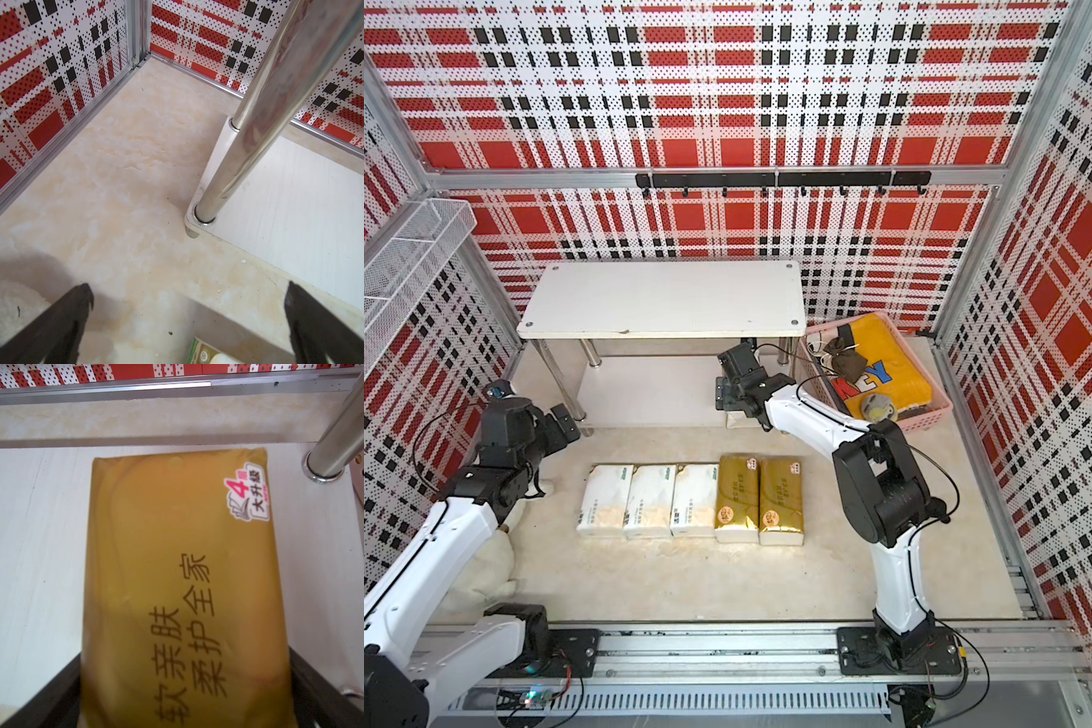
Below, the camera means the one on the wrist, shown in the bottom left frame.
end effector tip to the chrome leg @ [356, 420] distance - 15.2 centimetres
